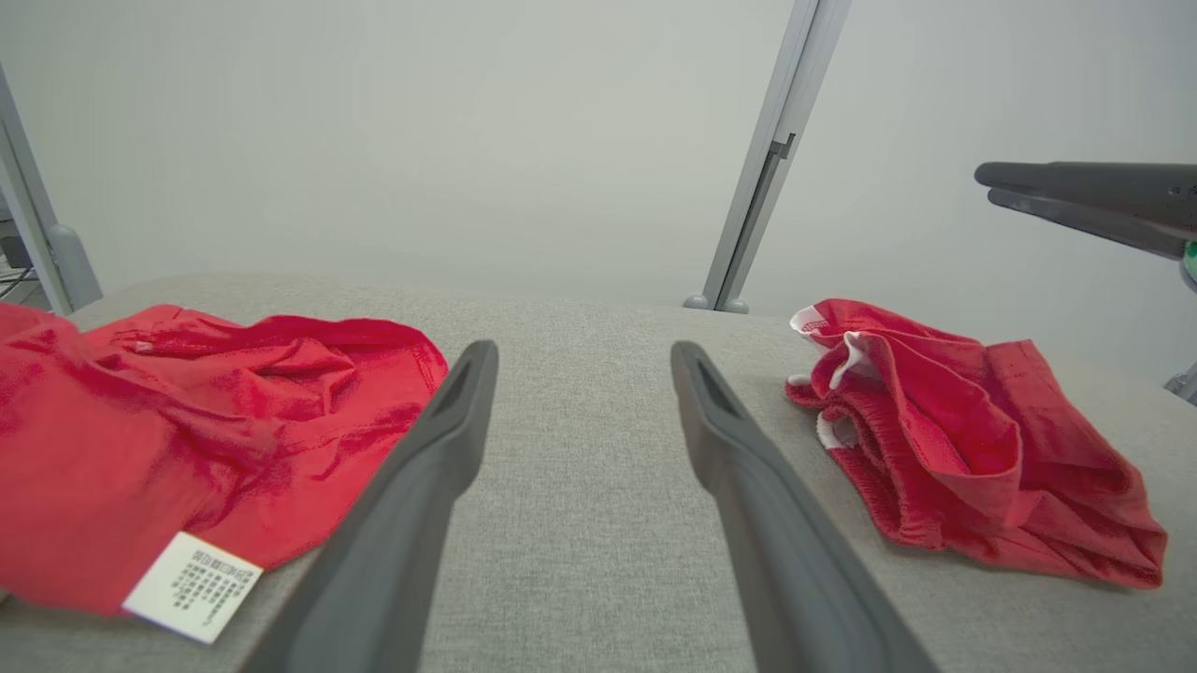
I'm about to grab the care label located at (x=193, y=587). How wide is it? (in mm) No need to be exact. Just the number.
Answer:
32
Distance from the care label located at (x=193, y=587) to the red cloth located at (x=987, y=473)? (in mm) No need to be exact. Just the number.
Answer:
325
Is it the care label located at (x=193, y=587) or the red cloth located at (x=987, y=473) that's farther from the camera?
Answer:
red cloth
